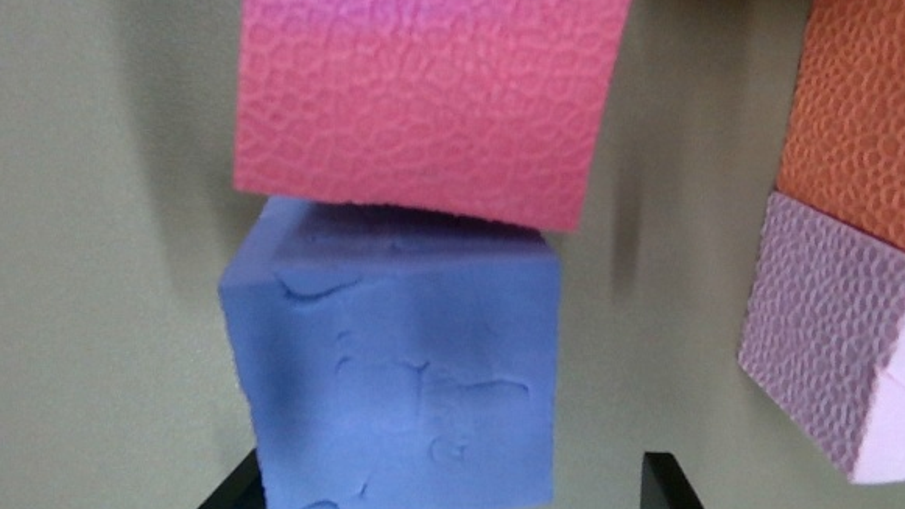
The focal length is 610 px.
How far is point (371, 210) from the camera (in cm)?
11.9
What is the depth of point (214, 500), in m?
0.122
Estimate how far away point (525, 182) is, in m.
0.104
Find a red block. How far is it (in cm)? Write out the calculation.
Location: (438, 39)
Edge pixels: (241, 38), (616, 54)
Size in the image = sqrt((616 - 241)**2 + (54 - 38)**2) = 375 px
Actual size ~ 5.8 cm
Distance = focal length * actual size / size in the image = 610 * 5.8 / 375 = 9.4 cm
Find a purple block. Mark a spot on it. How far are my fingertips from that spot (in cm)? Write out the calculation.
Where the fingertips would meet: at (465, 483), depth ~ 16.4 cm
Purple block: at (405, 360), depth ~ 10.8 cm
Ahead = object depth - fingertip depth = 10.8 - 16.4 = -5.6 cm
Right of the fingertips ~ -0.7 cm
Down from the fingertips ~ -4.4 cm
Total distance = sqrt(ahead**2 + right**2 + down**2) = sqrt((-5.6)**2 + (-0.7)**2 + (-4.4)**2) = 7.2 cm
